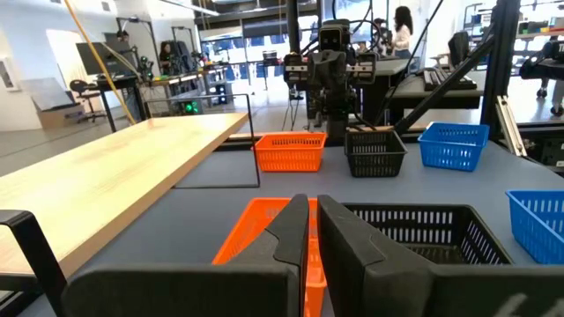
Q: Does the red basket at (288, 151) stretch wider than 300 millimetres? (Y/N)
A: N
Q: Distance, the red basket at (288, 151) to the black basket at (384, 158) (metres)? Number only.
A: 0.193
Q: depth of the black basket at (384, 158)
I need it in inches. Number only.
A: 21.1
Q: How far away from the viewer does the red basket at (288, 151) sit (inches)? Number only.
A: 23.9
